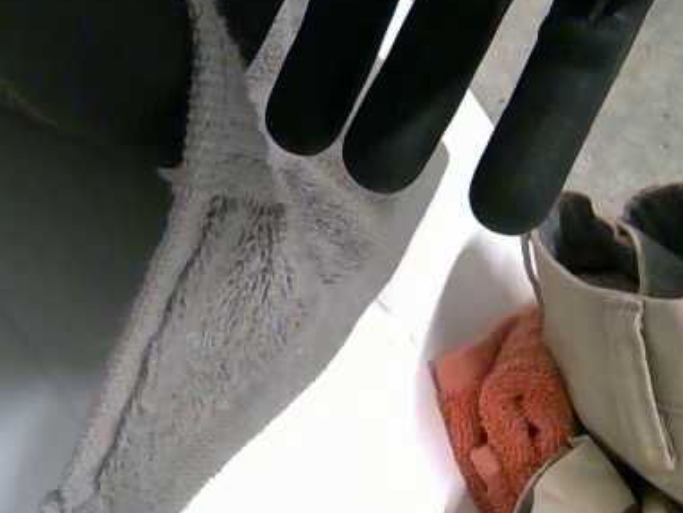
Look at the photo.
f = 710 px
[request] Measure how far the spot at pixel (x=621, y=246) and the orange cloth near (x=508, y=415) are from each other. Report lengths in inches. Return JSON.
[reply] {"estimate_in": 3.9}
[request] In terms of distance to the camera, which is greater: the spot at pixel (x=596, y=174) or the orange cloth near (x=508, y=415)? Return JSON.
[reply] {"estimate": "spot at pixel (x=596, y=174)"}
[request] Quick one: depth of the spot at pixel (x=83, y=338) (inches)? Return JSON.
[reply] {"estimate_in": 6.9}
